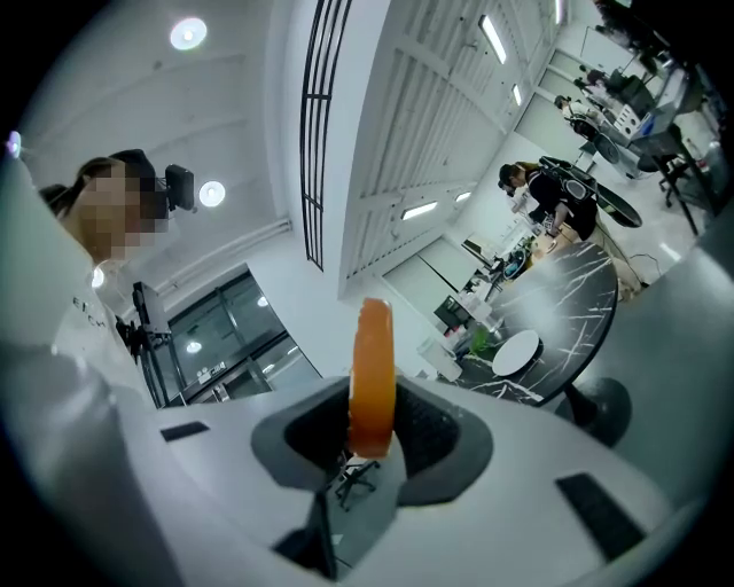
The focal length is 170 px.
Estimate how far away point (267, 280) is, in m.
3.541
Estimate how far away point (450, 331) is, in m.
3.621
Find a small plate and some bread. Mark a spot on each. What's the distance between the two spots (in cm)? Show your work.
Small plate: at (516, 353), depth ≈ 37.1 cm
Bread: at (373, 355), depth ≈ 8.8 cm
Gap across the image ≈ 41.2 cm
Depth gap = 37.1 - 8.8 = 28.3 cm
Straight-line distance = √(gap across the image² + depth gap²) = √(41.2² + 28.3²) = 50.0 cm
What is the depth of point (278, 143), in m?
2.501
